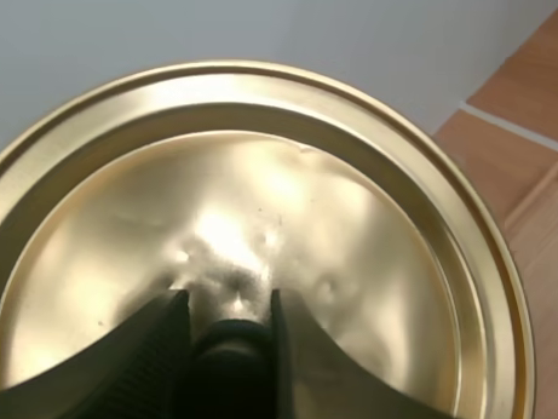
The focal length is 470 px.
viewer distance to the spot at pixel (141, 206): 5.5 in
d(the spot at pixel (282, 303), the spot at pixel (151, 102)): 2.7 in
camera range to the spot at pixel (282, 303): 4.9 in
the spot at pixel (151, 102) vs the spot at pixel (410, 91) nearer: the spot at pixel (151, 102)
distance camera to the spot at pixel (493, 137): 22.9 in
